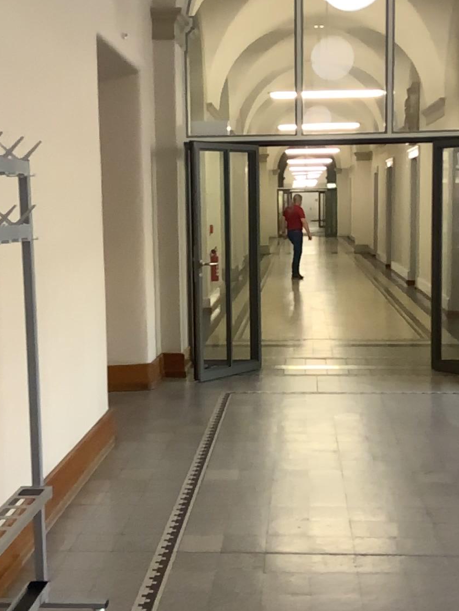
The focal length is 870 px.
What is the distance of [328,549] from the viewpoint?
3.96 meters

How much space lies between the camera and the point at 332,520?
4.30 metres

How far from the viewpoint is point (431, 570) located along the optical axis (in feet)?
12.2

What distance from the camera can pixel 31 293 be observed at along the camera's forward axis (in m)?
3.83

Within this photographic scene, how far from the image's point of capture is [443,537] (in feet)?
13.3

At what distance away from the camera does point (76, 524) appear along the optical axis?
4.29 m

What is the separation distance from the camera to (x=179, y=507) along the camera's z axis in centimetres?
450

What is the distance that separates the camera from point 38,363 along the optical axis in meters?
4.34

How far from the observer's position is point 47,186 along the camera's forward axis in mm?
4469
